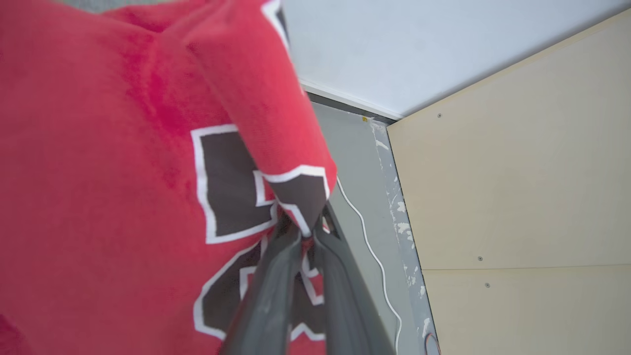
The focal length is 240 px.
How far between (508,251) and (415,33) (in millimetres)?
585

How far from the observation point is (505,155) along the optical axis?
24.93 inches

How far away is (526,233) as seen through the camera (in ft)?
1.939

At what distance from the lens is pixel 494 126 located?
656 mm

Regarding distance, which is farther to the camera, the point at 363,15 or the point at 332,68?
the point at 332,68

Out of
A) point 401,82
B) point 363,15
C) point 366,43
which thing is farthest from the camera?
point 401,82

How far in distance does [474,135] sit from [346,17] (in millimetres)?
510

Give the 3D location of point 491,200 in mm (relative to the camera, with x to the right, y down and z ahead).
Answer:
(485, 18, 650)

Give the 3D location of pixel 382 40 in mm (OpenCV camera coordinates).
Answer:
(137, -317, 490)

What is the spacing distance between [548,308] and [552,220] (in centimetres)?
21.6

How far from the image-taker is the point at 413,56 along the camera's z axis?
1.803 feet

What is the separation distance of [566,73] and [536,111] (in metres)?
0.103

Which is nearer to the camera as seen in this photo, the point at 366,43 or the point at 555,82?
the point at 366,43

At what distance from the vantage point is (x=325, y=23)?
1.430ft

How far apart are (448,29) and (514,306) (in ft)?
2.280

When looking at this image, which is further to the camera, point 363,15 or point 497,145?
point 497,145

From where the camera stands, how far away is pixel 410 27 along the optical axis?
1.545 feet

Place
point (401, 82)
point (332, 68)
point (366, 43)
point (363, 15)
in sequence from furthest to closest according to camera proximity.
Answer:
point (401, 82), point (332, 68), point (366, 43), point (363, 15)

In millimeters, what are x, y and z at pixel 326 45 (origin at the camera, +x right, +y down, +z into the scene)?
(21, -302, 484)

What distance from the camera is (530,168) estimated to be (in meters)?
0.590

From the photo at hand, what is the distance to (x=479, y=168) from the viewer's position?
678 millimetres

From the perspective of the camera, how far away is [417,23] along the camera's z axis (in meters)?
0.466

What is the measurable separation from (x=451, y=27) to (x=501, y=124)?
314 millimetres
